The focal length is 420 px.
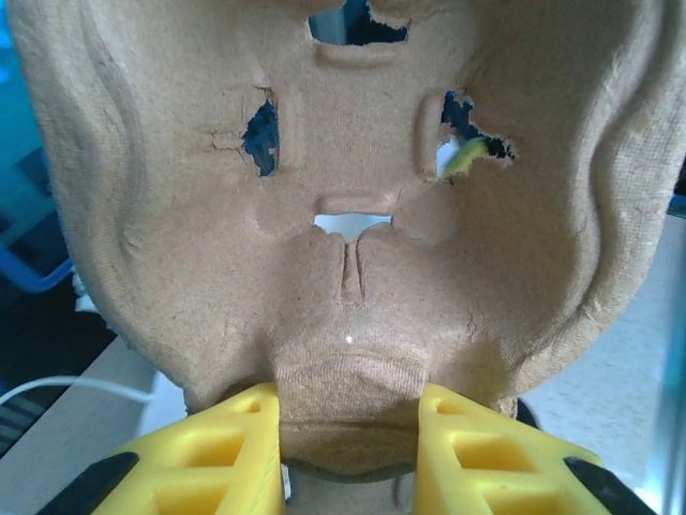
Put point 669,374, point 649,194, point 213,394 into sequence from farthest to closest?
point 669,374 > point 213,394 > point 649,194

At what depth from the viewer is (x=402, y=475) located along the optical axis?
0.287 feet

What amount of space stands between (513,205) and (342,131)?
0.147 feet

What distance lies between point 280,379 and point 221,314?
2.1cm

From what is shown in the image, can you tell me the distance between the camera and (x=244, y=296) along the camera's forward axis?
96 millimetres

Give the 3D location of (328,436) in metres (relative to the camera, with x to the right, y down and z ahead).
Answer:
(-0.003, 0.037, 0.085)

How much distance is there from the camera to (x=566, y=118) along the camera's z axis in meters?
0.070

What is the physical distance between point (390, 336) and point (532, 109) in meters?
0.051

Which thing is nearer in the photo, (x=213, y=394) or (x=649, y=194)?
(x=649, y=194)

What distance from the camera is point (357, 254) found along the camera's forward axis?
0.312 feet

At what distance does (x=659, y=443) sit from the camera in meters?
0.469

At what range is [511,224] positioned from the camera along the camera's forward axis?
0.087 meters

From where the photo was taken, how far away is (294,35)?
92mm

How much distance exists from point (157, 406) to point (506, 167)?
30.0 centimetres

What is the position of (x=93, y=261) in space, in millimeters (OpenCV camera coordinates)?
(-45, 1, 74)

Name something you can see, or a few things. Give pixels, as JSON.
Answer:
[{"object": "carrier", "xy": [354, 215]}]

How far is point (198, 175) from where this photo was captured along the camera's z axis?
8.8 cm
